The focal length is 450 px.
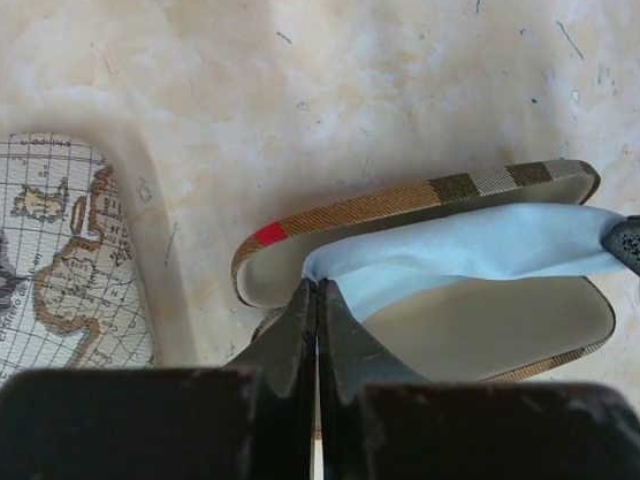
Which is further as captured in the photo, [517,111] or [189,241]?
[517,111]

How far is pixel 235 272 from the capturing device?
0.529ft

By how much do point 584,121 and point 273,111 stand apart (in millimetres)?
167

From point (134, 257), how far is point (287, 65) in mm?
106

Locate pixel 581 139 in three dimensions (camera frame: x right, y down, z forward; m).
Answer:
(0.141, -0.054, 0.240)

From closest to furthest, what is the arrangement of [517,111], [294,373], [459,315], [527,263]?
[294,373] → [527,263] → [459,315] → [517,111]

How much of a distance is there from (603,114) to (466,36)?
3.58 inches

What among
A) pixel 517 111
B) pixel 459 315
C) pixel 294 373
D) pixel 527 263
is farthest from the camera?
pixel 517 111

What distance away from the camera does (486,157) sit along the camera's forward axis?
22.7cm

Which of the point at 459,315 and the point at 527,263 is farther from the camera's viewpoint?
the point at 459,315

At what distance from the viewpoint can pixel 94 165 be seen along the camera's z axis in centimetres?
15.9

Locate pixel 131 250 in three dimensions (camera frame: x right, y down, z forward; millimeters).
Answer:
(-70, 4, 166)

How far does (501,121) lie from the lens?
0.746 feet

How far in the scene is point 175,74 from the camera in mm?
189

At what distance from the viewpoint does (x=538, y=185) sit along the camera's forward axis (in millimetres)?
172

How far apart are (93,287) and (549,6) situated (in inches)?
9.91

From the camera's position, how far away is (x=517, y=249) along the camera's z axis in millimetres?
166

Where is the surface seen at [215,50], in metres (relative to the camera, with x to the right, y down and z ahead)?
(-0.045, -0.082, 0.192)

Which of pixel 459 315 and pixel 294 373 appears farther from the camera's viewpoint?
pixel 459 315

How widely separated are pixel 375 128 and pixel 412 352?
0.340 feet

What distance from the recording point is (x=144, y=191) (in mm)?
190

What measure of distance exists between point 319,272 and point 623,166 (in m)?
0.203

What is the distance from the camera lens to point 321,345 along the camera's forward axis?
3.67 inches
